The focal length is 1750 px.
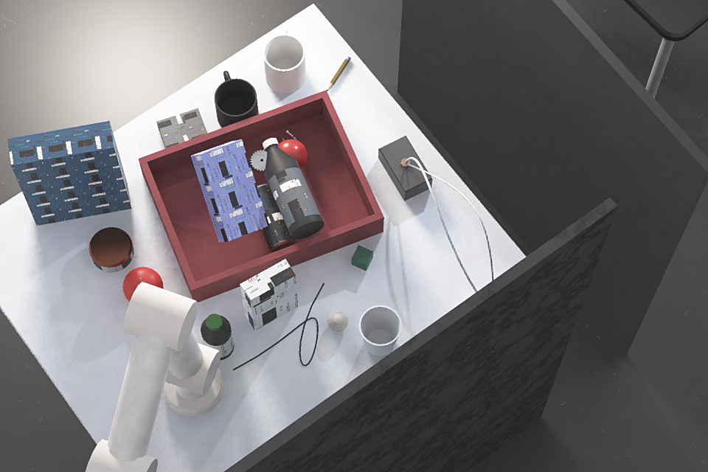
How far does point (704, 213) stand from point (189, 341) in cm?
172.7

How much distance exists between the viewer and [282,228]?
341.7 centimetres

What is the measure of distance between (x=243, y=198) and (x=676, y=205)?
0.83 metres

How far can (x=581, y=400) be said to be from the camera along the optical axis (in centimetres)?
409.2

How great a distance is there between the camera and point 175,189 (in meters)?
3.50

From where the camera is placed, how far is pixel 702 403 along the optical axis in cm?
409.1

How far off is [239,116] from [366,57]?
1.01 m

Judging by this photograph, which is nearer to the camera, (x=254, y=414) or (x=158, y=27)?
(x=254, y=414)

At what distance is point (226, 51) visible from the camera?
443.9 centimetres

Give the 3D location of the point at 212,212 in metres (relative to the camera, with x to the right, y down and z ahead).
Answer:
(-0.275, -0.045, 3.386)

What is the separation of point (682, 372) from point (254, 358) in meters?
1.22

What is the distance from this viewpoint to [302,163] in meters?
3.48

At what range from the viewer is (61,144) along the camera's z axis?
10.590 ft

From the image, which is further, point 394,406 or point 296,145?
point 296,145

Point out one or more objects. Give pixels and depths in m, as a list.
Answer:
- box (269, 294): 3.266 m
- gear (258, 159): 3.522 m

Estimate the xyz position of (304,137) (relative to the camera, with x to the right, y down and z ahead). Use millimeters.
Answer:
(-101, -200, 3549)

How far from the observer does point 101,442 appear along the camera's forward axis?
2.88 meters

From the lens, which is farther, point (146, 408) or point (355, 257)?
point (355, 257)
